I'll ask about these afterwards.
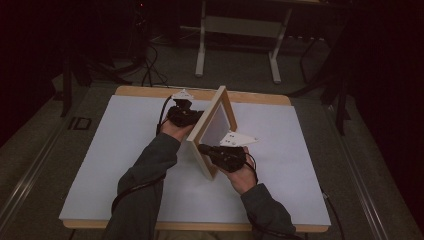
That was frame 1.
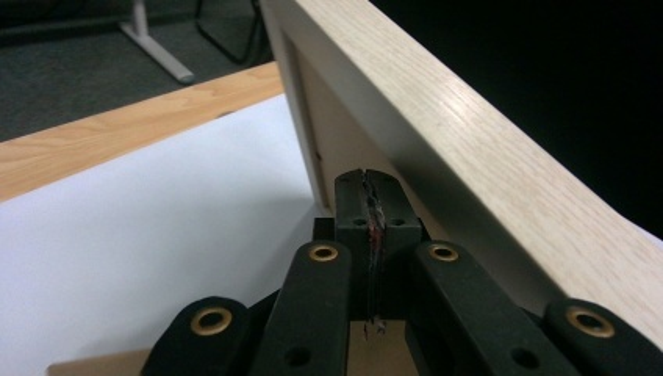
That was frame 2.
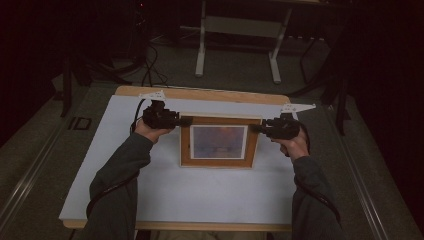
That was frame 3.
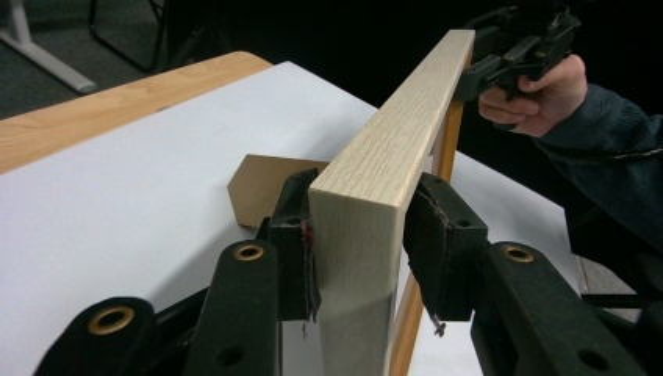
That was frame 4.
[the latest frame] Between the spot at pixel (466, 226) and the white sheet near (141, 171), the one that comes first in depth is the spot at pixel (466, 226).
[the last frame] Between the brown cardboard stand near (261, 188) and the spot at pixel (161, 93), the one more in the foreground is the brown cardboard stand near (261, 188).
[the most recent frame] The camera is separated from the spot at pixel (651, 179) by thirty-three centimetres.
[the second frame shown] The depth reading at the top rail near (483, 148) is nine centimetres.
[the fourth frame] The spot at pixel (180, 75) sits forty-seven centimetres from the camera.
